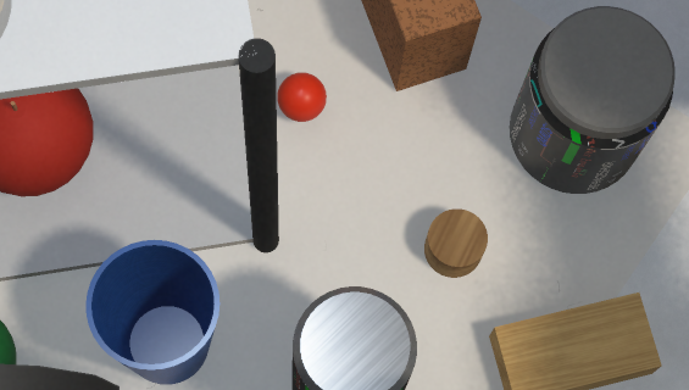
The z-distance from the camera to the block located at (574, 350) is 0.939 meters.
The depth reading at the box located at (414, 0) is 0.936 meters.
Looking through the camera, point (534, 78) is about 0.912 meters away.
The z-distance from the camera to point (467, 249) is 0.954 meters.
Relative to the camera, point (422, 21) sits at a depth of 0.933 meters.
